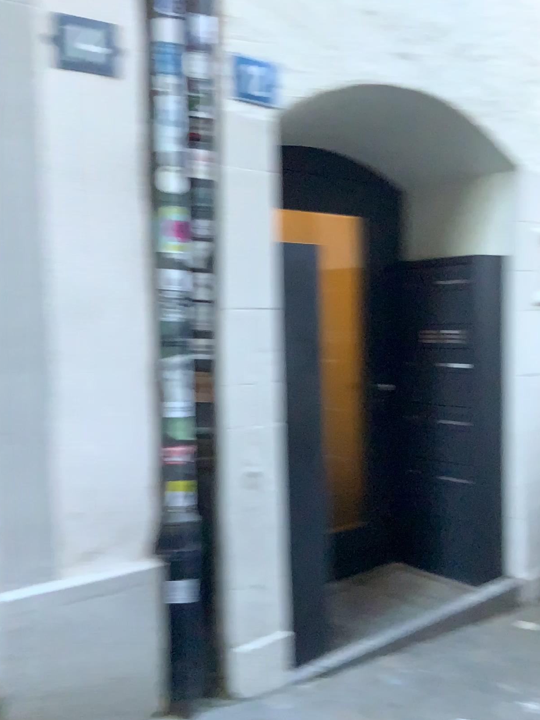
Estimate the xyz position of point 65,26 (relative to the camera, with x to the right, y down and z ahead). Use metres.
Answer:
(-0.61, -0.99, 2.15)

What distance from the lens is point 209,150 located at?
2.60 metres

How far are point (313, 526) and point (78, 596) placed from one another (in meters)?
0.96

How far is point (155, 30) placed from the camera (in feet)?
7.98

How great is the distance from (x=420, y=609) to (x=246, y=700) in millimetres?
1150

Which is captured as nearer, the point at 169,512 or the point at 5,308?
the point at 5,308

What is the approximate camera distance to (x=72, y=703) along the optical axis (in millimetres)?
2261

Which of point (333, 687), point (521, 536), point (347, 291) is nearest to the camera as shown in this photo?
point (333, 687)

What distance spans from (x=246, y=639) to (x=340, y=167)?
2.26 metres

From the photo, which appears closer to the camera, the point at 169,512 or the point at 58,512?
the point at 58,512

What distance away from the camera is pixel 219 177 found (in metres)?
2.52

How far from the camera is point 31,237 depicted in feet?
7.17

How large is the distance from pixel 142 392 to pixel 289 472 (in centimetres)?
67

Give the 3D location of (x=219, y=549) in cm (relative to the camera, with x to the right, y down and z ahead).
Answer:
(-18, 67, 251)

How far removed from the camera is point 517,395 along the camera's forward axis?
3667 millimetres

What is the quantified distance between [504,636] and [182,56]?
2862 millimetres

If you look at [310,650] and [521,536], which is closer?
[310,650]

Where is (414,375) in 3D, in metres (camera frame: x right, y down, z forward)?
(0.75, 0.08, 3.69)

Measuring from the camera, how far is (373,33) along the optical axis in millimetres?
2860

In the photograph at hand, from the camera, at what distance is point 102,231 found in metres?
2.26

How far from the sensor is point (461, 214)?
3.84 m

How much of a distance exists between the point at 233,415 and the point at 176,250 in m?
0.62

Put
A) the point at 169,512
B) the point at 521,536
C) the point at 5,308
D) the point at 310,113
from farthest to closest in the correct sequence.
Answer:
the point at 521,536 → the point at 310,113 → the point at 169,512 → the point at 5,308
